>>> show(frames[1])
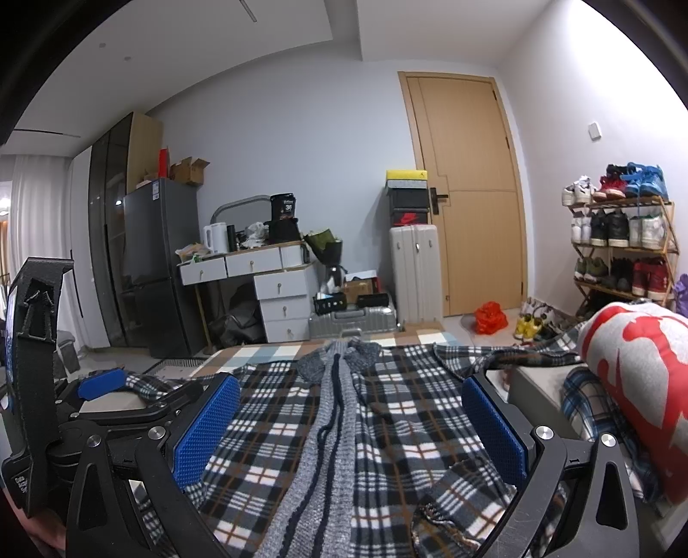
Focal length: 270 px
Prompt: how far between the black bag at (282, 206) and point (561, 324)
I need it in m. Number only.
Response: 1.85

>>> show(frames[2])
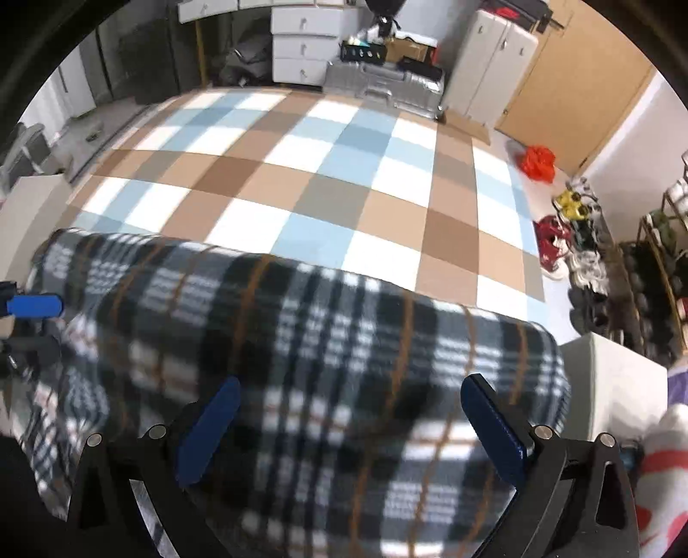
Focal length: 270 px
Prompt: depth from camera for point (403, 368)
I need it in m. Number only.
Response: 0.14

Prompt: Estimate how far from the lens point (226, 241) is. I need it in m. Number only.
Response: 0.21

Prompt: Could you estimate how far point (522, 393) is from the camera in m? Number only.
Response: 0.14

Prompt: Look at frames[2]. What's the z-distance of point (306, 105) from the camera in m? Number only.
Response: 0.31

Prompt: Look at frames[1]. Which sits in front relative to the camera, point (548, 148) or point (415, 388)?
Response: point (415, 388)

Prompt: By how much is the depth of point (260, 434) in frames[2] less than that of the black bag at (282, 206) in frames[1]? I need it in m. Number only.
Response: 1.37

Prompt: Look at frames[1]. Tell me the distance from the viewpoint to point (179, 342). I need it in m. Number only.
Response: 1.66

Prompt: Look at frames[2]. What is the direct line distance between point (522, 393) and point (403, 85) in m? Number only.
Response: 1.01

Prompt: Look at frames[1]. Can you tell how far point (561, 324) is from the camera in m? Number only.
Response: 1.25

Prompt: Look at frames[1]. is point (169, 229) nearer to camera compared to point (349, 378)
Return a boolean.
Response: false

